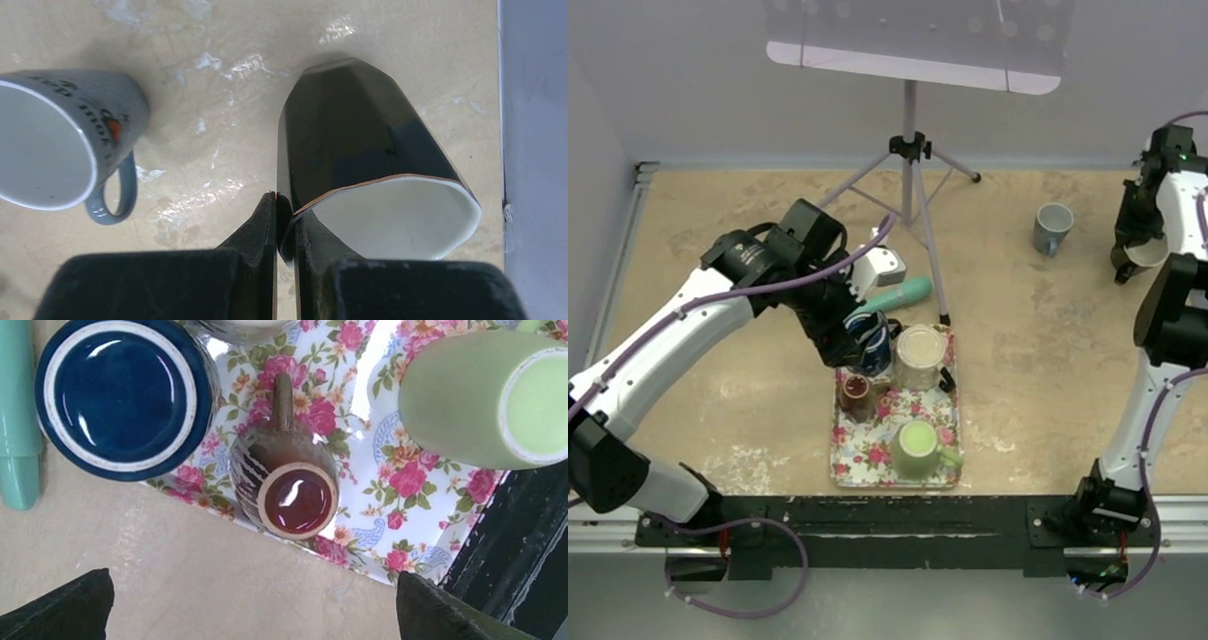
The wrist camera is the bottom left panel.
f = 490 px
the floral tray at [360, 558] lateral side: Right
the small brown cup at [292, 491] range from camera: 24 centimeters
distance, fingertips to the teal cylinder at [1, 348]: 22 centimeters
